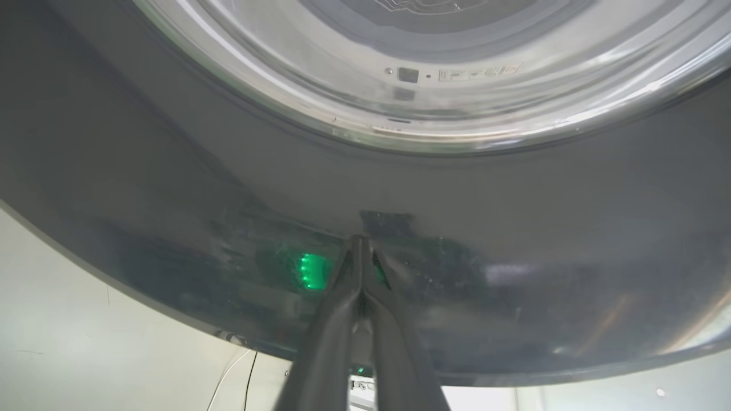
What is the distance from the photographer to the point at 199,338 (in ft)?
2.172

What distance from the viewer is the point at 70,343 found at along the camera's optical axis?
1.164 feet

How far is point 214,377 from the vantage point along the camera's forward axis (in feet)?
2.406

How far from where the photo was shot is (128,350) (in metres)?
0.453

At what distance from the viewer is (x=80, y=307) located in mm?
366

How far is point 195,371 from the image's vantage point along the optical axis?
653mm

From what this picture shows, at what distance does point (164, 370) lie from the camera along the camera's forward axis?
54.6cm

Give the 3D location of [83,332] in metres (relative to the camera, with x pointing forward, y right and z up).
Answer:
(0.372, -0.403, -0.161)

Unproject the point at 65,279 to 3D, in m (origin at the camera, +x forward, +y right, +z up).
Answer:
(0.343, -0.396, -0.080)

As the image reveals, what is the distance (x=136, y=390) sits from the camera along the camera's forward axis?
1.571 ft

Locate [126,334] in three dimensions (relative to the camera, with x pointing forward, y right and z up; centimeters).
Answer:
(44.7, -40.3, -19.3)

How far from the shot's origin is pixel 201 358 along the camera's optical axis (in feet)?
2.204

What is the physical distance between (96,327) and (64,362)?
0.184 feet
